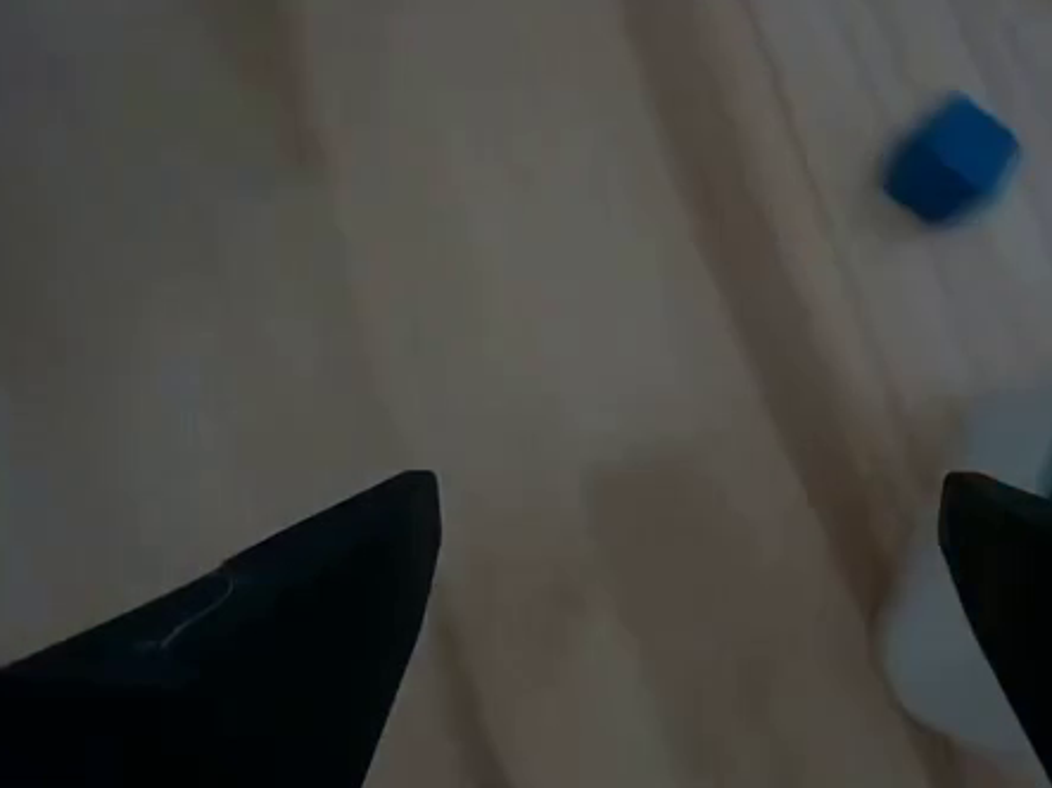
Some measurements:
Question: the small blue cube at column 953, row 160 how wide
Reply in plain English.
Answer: The real-world width of the small blue cube at column 953, row 160 is close to 0.035m.

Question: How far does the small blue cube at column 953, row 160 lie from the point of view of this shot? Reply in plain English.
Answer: The small blue cube at column 953, row 160 sits 0.259m from the camera.

